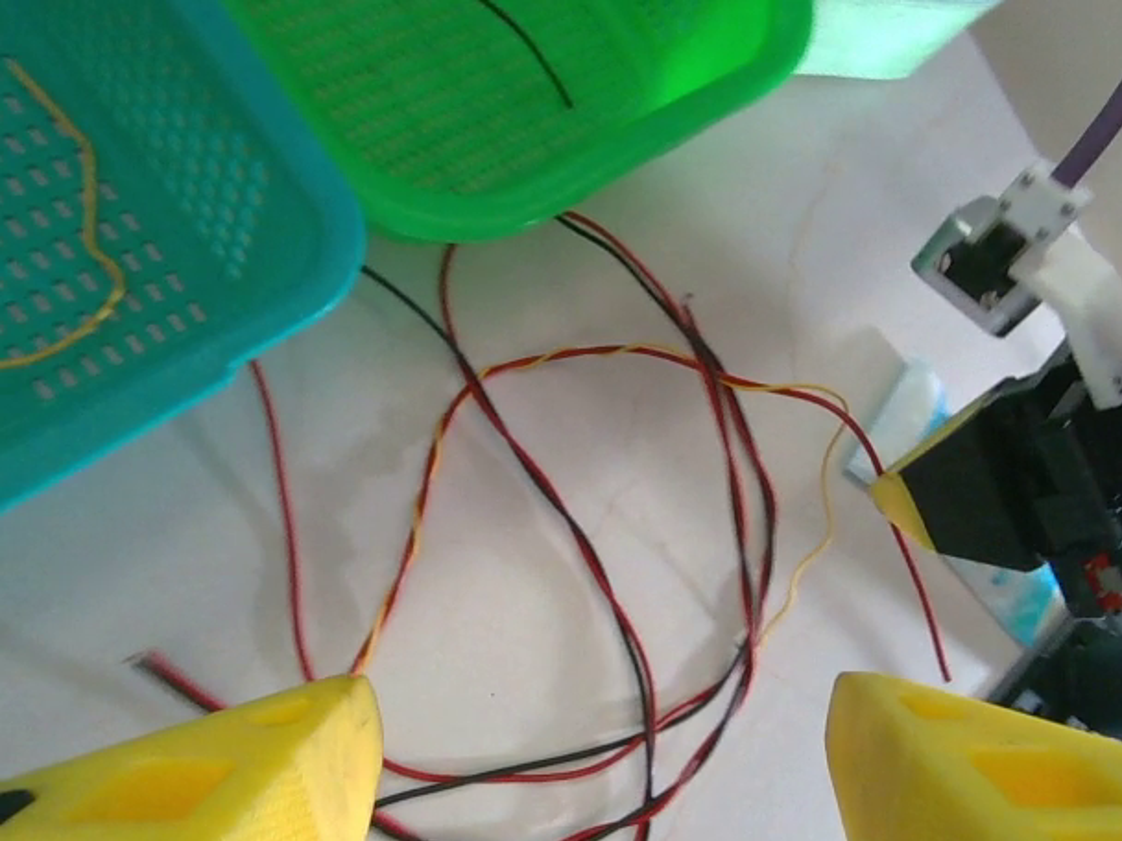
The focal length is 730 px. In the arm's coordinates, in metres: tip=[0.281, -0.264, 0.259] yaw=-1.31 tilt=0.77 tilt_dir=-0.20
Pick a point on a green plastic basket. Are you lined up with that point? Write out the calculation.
Green plastic basket: pixel (554, 176)
Spot straight below the gripper: (384, 644)
Offset right in the image ≈ 0.042 m
Offset up in the image ≈ 0.174 m
Image right, in the arm's axes = (cos(yaw), sin(yaw)) = (cos(-1.31), sin(-1.31)) = (0.258, -0.966)
Image up, in the arm's axes = (-sin(yaw), cos(yaw)) = (0.966, 0.258)
Move = offset right · image right + offset up · image up = 0.042 · (0.258, -0.966) + 0.174 · (0.966, 0.258) = (0.179, 0.004) m
Goal = tip + move = (0.281, -0.264) + (0.179, 0.004) = (0.460, -0.260) m
Distance to move = √(0.179² + 0.004²) = 0.179 m
Lined up (within 0.02 m)? 0.179 ≥ 0.02, so no
